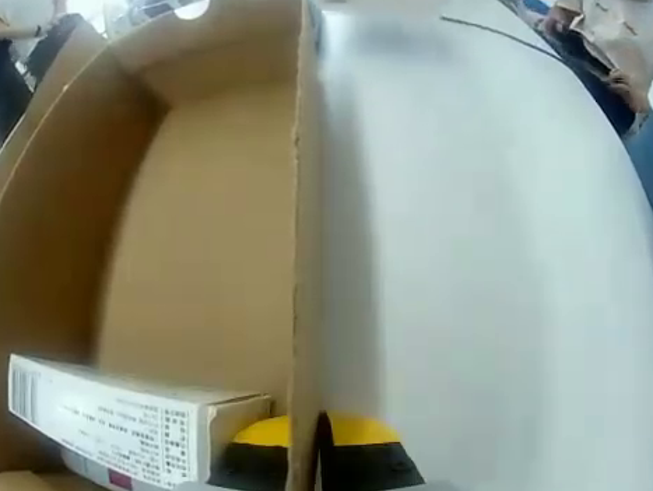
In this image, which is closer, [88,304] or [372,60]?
[88,304]

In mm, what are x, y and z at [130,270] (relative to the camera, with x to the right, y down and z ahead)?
(-122, 12, 156)

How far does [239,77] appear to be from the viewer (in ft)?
0.67

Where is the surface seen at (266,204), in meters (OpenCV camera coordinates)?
(-0.034, -0.023, 0.164)

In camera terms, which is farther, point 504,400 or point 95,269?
point 95,269

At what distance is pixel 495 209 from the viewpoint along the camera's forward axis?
15.0 cm

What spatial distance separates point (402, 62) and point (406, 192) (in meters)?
0.15

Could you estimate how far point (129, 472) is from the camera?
0.176 ft

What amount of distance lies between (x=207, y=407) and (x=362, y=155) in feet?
0.50

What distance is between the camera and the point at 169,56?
0.569ft

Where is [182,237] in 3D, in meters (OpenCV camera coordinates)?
(-0.085, -0.007, 0.161)

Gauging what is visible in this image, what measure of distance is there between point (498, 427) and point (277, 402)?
0.356ft

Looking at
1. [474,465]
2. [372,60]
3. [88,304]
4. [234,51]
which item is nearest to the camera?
[474,465]

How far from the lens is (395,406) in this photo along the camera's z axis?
0.371 ft

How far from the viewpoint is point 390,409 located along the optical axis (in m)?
0.11

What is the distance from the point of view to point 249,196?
168mm

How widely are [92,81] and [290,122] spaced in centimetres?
15.6

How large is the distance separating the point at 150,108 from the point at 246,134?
0.11 meters

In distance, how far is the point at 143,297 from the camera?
0.15 metres

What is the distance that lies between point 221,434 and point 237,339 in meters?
0.07

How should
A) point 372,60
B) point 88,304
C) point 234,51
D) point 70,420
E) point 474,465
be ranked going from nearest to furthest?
point 70,420
point 474,465
point 88,304
point 234,51
point 372,60

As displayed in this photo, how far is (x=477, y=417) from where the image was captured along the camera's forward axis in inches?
4.18

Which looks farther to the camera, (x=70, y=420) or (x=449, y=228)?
(x=449, y=228)
